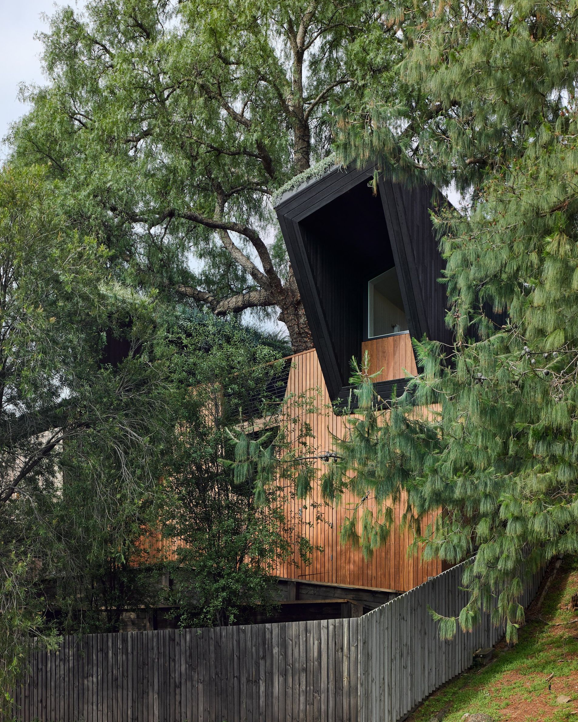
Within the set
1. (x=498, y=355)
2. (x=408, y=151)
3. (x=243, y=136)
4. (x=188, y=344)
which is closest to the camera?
(x=498, y=355)

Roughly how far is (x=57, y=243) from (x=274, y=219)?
13.4 m

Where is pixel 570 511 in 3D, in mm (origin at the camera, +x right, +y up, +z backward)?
(2417, -1293, -5919)

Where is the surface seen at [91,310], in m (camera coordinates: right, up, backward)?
(-2.51, 0.64, -8.70)

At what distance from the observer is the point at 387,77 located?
15588 millimetres

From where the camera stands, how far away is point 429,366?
281 inches

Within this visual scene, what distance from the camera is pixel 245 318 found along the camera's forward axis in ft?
76.9

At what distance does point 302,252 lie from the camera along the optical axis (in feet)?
38.8

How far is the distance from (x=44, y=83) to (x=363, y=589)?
18634mm

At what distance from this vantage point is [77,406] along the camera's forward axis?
8.68 meters

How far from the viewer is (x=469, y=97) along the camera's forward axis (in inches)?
276

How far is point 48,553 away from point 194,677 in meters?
2.59

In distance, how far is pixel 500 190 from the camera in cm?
653

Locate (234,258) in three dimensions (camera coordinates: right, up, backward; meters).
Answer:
(-1.52, 2.86, -19.21)

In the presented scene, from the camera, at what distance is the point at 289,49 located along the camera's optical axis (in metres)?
17.9

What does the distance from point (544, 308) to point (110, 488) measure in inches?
217

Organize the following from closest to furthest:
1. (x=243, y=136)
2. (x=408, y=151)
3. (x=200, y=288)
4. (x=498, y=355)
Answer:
1. (x=498, y=355)
2. (x=408, y=151)
3. (x=243, y=136)
4. (x=200, y=288)

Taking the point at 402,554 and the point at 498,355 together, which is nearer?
the point at 498,355

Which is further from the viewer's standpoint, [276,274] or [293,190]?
[276,274]

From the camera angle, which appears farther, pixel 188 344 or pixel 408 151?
pixel 188 344

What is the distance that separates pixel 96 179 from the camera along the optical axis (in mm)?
16783

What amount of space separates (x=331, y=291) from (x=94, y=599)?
653 centimetres

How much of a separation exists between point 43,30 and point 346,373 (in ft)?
52.4
